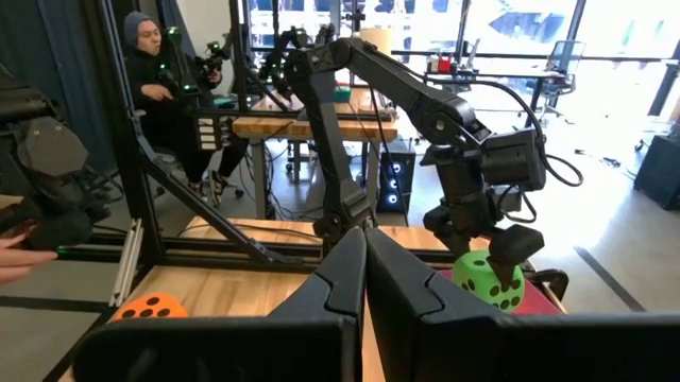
Which of these is closer to the viewer: the point at 359,100 or the point at 241,206?
Answer: The point at 359,100
Can you see whether the point at 294,282 or the point at 642,263 is farther from the camera?
Answer: The point at 642,263
Give me the range from the camera to the point at 667,285. In cm, please. Round it. Say it as you would aloud.
Answer: One hundred eighty-nine centimetres
How far away from the viewer does the point at 267,211 sit? In cm, please. Round it. Say it as you would aloud.
Answer: One hundred eighty-six centimetres
Can you tell how far the point at 249,133 is from the camera? In cm, please. Round it. Say it as you would aloud.
Answer: One hundred sixty-three centimetres
How far is the point at 359,100 away from the point at 667,285? In cm, please. Round it. Say it as you would aloud.
Answer: One hundred ninety-nine centimetres
